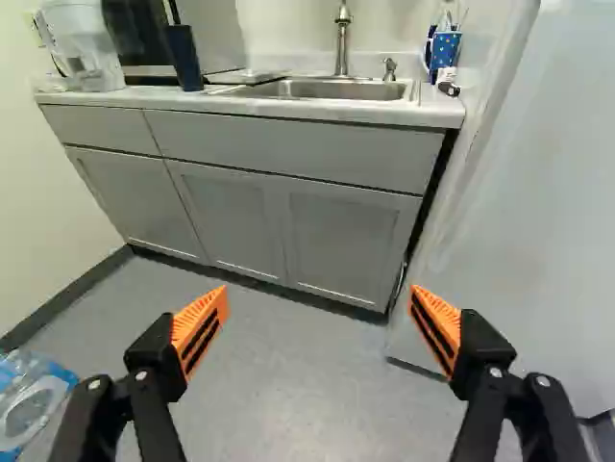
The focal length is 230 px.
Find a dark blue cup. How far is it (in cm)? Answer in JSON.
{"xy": [186, 60], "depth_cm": 68.6}
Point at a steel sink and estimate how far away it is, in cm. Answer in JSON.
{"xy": [332, 90], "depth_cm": 94.2}
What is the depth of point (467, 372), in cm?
11.1
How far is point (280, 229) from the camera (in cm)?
88.8
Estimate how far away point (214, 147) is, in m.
0.74
